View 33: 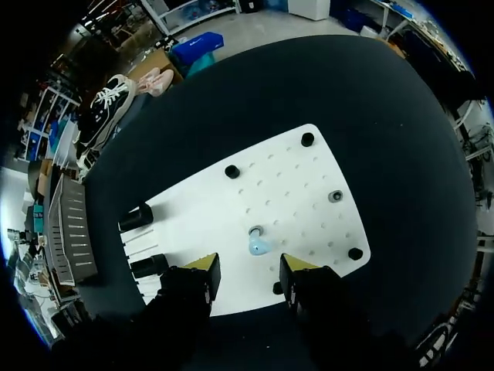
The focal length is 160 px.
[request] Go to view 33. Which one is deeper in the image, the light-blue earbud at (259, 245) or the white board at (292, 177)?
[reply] the white board
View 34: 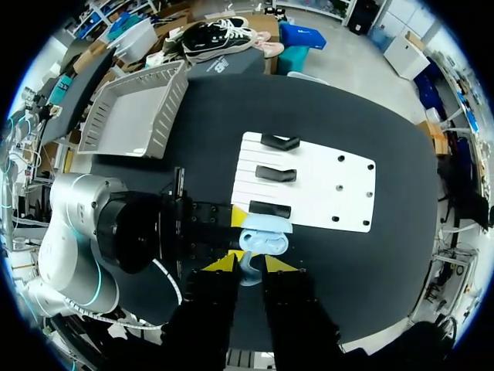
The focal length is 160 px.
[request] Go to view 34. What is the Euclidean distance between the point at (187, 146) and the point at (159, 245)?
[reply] approximately 22.9 cm
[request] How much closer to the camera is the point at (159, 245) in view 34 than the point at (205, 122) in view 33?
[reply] 2.9 cm
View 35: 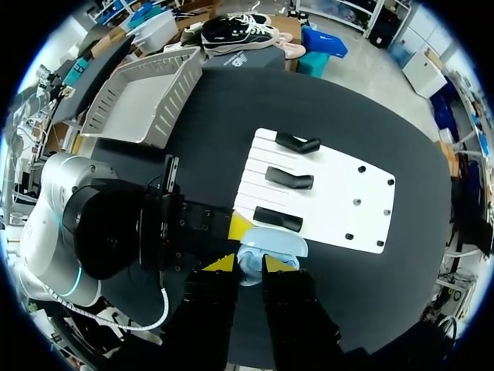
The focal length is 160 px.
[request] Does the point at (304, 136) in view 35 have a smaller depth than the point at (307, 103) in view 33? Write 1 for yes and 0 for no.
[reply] 0
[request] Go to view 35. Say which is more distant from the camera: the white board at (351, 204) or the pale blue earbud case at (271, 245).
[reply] the white board
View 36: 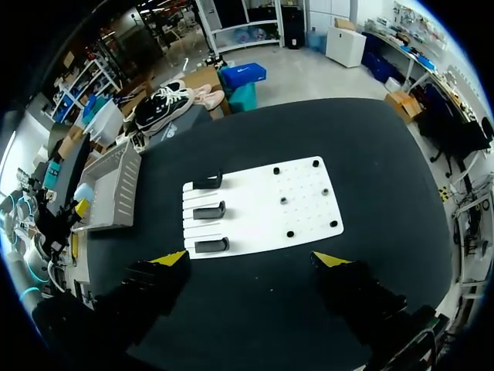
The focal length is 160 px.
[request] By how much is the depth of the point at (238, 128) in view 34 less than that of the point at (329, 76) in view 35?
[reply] 75.3 cm
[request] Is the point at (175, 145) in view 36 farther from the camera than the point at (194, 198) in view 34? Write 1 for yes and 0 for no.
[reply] 1
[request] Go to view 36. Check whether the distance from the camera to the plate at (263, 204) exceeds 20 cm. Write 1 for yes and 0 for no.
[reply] 1
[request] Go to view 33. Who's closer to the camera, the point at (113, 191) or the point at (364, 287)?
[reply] the point at (364, 287)
